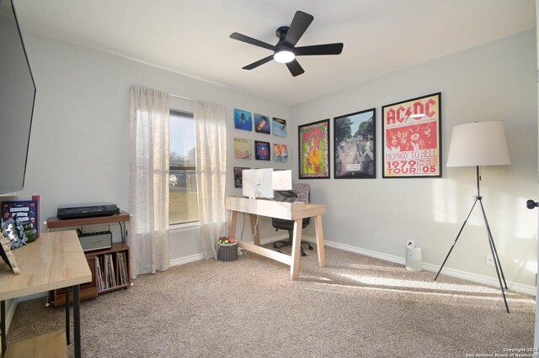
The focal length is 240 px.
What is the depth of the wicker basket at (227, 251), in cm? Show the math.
Opposite edges: (217, 252), (238, 252)
True size ≈ 28.2 cm
Size in the image = 238 − 217 = 21 px
Distance = focal length × true size ÷ size in the image = 240 × 28.2 ÷ 21 = 322.3 cm
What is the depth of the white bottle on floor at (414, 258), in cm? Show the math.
Opposite edges: (411, 244), (411, 271)
True size ≈ 31.5 cm
Size in the image = 271 − 244 = 27 px
Distance = focal length × true size ÷ size in the image = 240 × 31.5 ÷ 27 = 280.0 cm
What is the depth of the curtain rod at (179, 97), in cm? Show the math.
Opposite edges: (168, 95), (193, 99)
True size ≈ 33.5 cm
Size in the image = √((193 − 168)² + (99 − 95)²) = 25 px
Distance = focal length × true size ÷ size in the image = 240 × 33.5 ÷ 25 = 321.6 cm
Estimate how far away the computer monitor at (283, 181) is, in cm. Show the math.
Opposite edges: (282, 170), (282, 191)
True size ≈ 24.7 cm
Size in the image = 191 − 170 = 21 px
Distance = focal length × true size ÷ size in the image = 240 × 24.7 ÷ 21 = 282.3 cm
